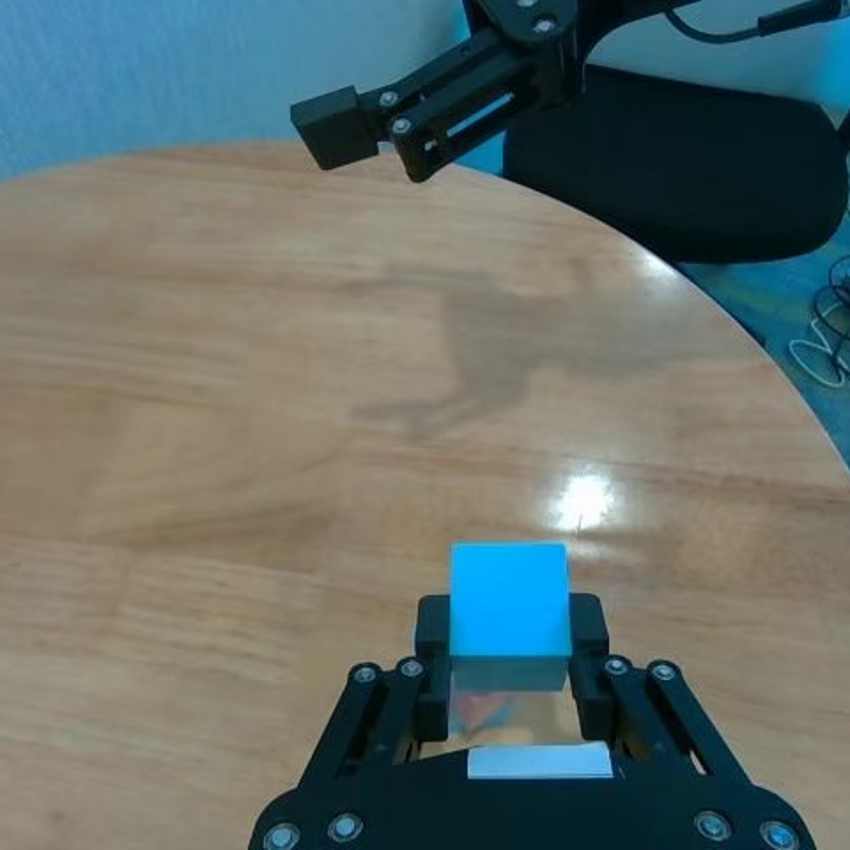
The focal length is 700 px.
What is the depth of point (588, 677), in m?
0.150
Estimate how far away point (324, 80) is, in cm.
83.4
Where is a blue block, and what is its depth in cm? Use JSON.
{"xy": [512, 641], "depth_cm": 16.4}
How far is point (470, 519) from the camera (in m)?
0.298
